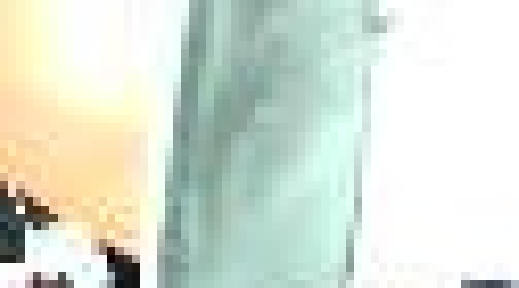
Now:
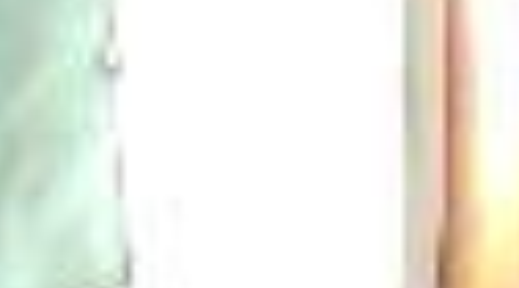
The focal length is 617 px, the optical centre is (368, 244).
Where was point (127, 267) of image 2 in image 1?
[345, 281]
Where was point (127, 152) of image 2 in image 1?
[371, 140]
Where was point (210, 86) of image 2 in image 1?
[506, 64]
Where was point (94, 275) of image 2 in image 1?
[314, 278]
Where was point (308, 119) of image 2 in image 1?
out of view
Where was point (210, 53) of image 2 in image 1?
[513, 23]
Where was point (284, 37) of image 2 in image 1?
out of view
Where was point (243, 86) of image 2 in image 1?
out of view
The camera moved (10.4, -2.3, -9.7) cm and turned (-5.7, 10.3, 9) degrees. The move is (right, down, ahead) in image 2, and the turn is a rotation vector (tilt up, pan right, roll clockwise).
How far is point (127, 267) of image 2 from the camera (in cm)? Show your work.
Same point in image 1: (345, 281)
Lens distortion: too large to triangulate
Depth by eye: about 43.7 cm
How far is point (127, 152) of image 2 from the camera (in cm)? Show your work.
Same point in image 1: (371, 140)
Lens distortion: too large to triangulate
Depth by eye: about 42.2 cm
